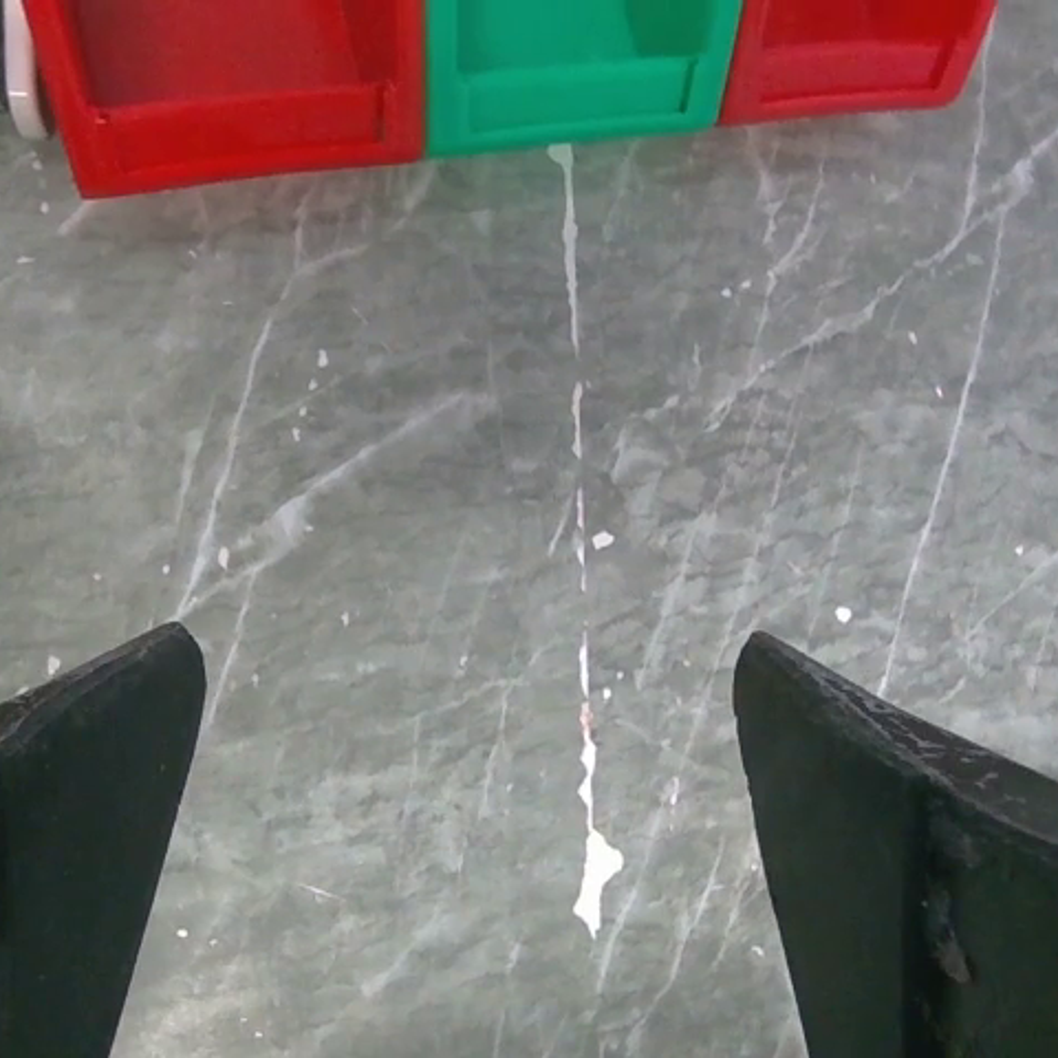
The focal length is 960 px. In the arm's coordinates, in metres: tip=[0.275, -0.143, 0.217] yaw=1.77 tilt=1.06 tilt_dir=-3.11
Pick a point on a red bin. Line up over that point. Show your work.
Red bin: at (832, 56)
Spot straight below the gripper: (325, 664)
Gap right in the image ≈ 0.188 m
Gap up in the image ≈ 0.244 m
Image right, in the arm's axes = (cos(yaw), sin(yaw)) = (cos(1.77), sin(1.77)) = (-0.198, 0.980)
Image up, in the arm's axes = (-sin(yaw), cos(yaw)) = (-0.980, -0.198)
Move = gap right * image right + gap up * image up = 0.188 * (-0.198, 0.980) + 0.244 * (-0.980, -0.198) = (-0.276, 0.136) m
Goal = tip + move = (0.275, -0.143) + (-0.276, 0.136) = (-0.001, -0.007) m
Distance to move = sqrt((-0.276)^2 + 0.136^2) = 0.308 m
Already lined up (within 0.02 m)? 0.308 >= 0.02, so no
